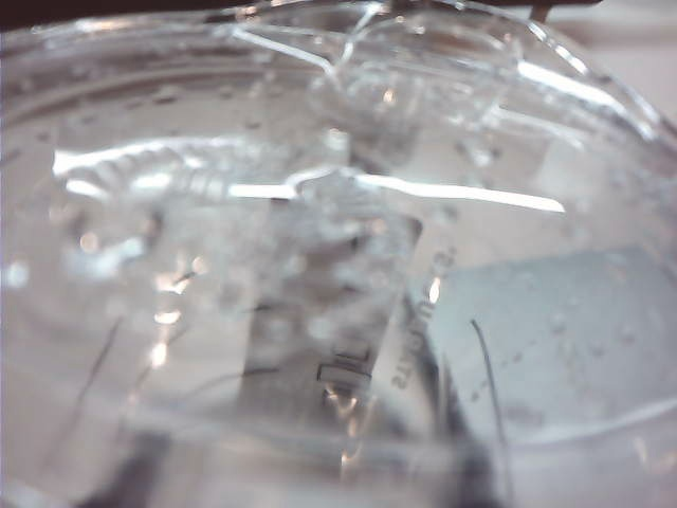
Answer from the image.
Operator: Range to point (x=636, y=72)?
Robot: 55.0 centimeters.
